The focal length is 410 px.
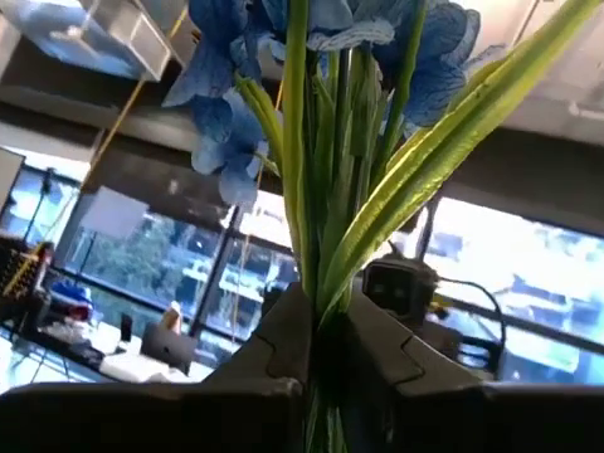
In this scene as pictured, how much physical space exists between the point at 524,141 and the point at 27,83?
14.015 ft

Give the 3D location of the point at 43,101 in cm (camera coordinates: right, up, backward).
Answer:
(-236.2, 114.4, -360.6)

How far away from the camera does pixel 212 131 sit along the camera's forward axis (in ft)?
0.384

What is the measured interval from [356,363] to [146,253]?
3.546 metres

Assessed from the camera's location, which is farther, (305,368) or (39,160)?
(39,160)

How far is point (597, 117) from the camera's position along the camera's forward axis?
2.586 metres

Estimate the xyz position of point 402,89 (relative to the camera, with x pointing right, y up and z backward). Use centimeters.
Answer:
(2.5, 3.4, -10.2)

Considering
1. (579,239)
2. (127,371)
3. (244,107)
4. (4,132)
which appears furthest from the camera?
(4,132)

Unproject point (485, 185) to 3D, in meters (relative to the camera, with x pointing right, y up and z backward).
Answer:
(1.325, 0.297, -3.004)

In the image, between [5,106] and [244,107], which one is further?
[5,106]

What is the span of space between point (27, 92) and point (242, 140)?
449.2 centimetres

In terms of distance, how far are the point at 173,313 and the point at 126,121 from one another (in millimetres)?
1875

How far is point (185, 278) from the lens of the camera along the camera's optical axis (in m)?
3.297

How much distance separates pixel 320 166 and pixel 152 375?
209.8 cm

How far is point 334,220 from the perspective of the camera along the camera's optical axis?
100 mm

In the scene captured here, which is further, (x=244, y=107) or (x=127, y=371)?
(x=127, y=371)

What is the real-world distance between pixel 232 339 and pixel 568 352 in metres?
2.423

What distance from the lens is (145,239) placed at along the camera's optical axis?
3384 millimetres

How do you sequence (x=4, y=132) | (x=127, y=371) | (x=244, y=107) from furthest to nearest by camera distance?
(x=4, y=132)
(x=127, y=371)
(x=244, y=107)

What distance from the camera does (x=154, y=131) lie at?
3481 mm

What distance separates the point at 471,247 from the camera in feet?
10.092

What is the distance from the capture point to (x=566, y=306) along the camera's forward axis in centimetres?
293.4

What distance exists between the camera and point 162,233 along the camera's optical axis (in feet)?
11.096
